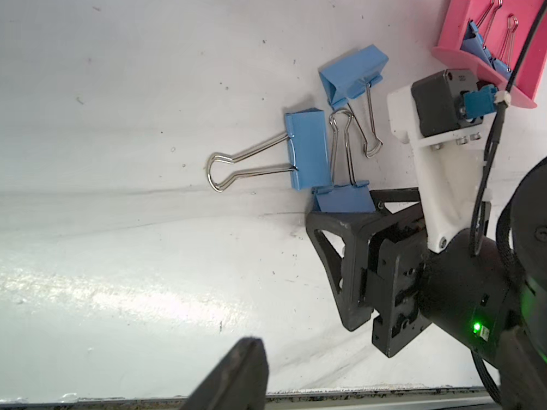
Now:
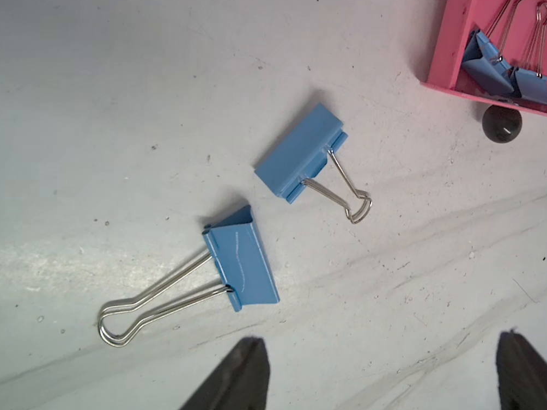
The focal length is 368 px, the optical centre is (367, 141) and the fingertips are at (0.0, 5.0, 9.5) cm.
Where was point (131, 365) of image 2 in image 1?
[220, 213]
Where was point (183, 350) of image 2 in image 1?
[254, 215]
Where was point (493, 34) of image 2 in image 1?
[480, 27]
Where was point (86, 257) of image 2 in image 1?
[210, 111]
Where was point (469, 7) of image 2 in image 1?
out of view
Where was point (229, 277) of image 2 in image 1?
[296, 159]
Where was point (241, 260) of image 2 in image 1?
[309, 145]
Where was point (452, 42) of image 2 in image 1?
[458, 18]
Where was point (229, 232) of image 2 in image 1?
[304, 118]
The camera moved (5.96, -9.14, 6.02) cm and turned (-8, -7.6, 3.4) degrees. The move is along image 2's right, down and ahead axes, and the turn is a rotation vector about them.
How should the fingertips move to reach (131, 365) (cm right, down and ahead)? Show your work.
Same point in image 1: (220, 213)
Lens distortion: small
Corrected for the turn = (220, 213) rotated by (8, 7.6, -3.4) degrees = (279, 165)
Disparity in y = 165 − 365 = -200 px
Pixels from centre = 165 − 141 = 24 px
Depth = (focal length × move down − pixels from centre × move ahead) ÷ disparity = (368 × (-9.14) − 24 × 6.02) ÷ (-200) = (-3363.52 − 144.48) ÷ (-200) = -3508 ÷ (-200) = 17.5 cm
Right of the camera ≈ -11.4 cm
Down from the camera ≈ 10.0 cm
From the fingertips = (right, down, depth) − fingertips = (-11.4, 10.0, 17.5) − (0.0, 5.0, 9.5) = (-11.4, 5.0, 8.0) cm
Is that point where the fingertips would close? no
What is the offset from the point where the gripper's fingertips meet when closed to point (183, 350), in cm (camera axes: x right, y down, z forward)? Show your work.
Same point in image 1: (254, 215)
Lens distortion: small
Corrected for the turn = (254, 215) rotated by (8, 7.6, -3.4) degrees = (310, 166)
Disparity in y = 166 − 350 = -184 px
Pixels from centre = 166 − 141 = 25 px
Depth = (focal length × move down − pixels from centre × move ahead) ÷ disparity = (368 × (-9.14) − 25 × 6.02) ÷ (-184) = (-3363.52 − 150.5) ÷ (-184) = -3514.02 ÷ (-184) = 19.1 cm
Right of the camera ≈ -9.7 cm
Down from the camera ≈ 10.2 cm
From the fingertips = (right, down, depth) − fingertips = (-9.7, 10.2, 19.1) − (0.0, 5.0, 9.5) = (-9.7, 5.2, 9.6) cm
Is that point where the fingertips would close? no
